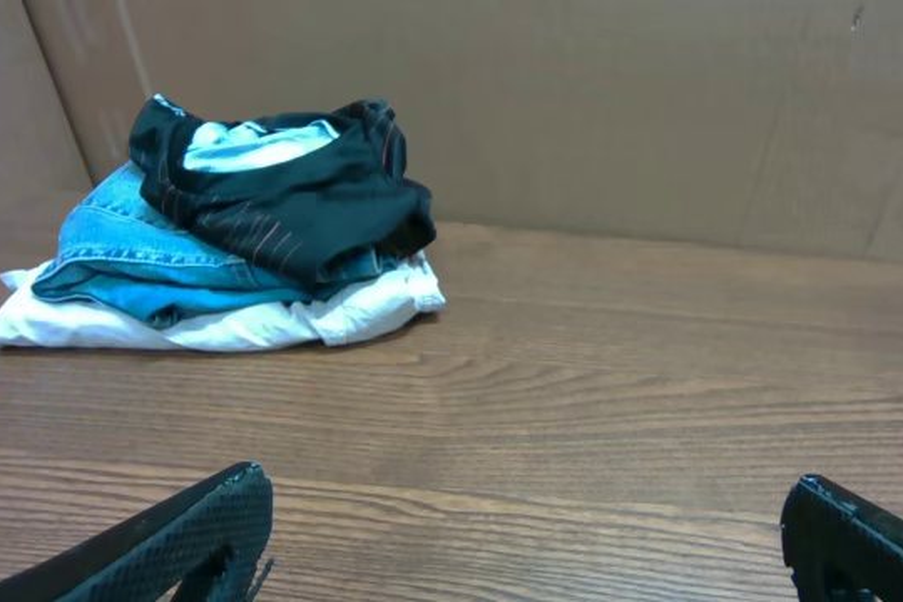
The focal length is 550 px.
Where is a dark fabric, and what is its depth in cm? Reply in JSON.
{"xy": [316, 208], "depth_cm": 38.1}
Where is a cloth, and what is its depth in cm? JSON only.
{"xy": [368, 310], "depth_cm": 39.1}
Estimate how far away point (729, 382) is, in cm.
40.5
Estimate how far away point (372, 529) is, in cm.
27.4
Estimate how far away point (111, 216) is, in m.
0.390
